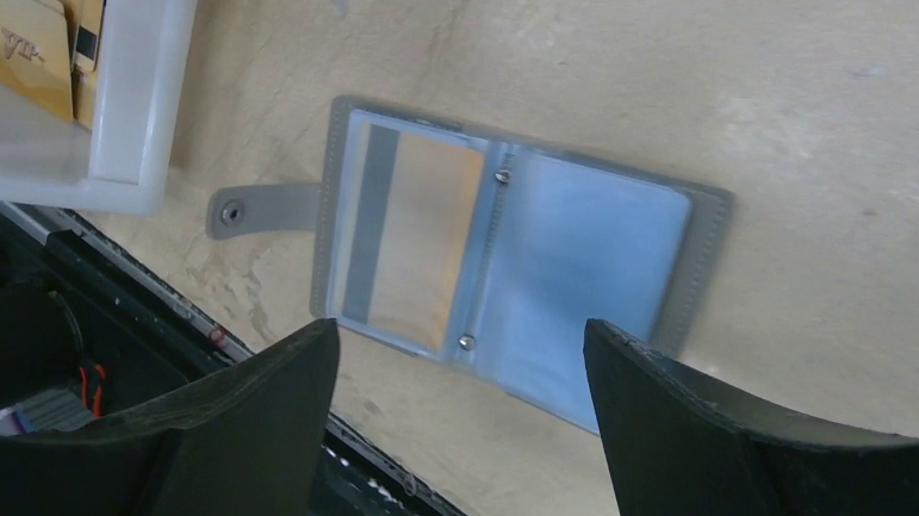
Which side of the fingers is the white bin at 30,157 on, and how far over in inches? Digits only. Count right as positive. -7.3
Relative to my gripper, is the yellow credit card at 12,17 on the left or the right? left
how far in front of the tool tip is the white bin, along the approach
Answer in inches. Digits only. 3.8
